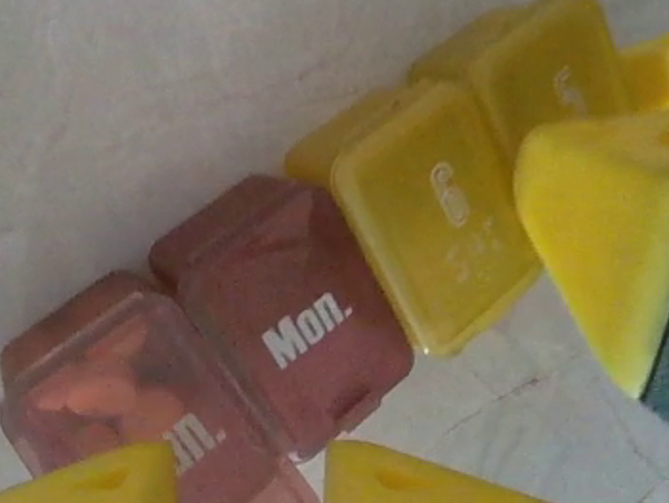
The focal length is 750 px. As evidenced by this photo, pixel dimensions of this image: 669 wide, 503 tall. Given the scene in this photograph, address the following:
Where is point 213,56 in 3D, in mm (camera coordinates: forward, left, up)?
(123, 20, 33)

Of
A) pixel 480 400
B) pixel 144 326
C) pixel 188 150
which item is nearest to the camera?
pixel 144 326

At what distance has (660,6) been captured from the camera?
171mm

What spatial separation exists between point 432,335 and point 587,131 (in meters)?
0.039

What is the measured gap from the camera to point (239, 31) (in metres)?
0.125

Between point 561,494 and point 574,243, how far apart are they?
0.097 m

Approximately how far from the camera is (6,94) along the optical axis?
108 millimetres

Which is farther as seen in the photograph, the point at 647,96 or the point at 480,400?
the point at 480,400

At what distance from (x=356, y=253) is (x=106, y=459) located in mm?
51

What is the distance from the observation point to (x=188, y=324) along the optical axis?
0.346 feet

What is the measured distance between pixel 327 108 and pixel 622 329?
0.061 m

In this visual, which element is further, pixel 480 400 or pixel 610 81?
pixel 480 400

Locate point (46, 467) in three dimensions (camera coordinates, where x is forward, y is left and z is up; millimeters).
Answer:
(99, 39, -29)

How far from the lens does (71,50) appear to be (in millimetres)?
112

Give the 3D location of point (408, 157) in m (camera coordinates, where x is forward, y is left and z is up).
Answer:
(0.117, -0.011, 0.015)

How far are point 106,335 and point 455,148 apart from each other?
61mm

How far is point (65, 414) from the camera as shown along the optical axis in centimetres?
9.9

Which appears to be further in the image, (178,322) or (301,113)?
(301,113)

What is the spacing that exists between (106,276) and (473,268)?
0.060 m

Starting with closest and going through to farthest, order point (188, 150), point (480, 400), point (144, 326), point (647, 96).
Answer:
point (144, 326)
point (188, 150)
point (647, 96)
point (480, 400)

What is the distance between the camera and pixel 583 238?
0.365ft

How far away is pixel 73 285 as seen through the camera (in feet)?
0.393

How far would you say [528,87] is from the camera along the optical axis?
126 millimetres
